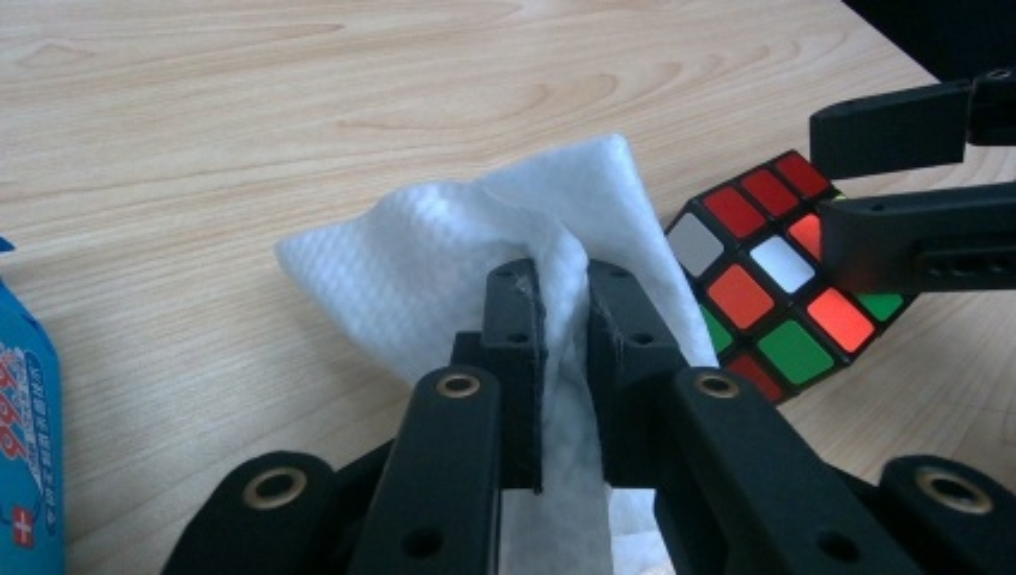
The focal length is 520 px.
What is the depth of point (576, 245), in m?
0.082
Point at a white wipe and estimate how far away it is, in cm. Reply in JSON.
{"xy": [480, 252], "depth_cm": 9.5}
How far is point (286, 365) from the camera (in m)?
0.143
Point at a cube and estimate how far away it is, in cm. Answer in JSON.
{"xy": [767, 298], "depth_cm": 12.9}
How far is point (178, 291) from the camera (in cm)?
14.6
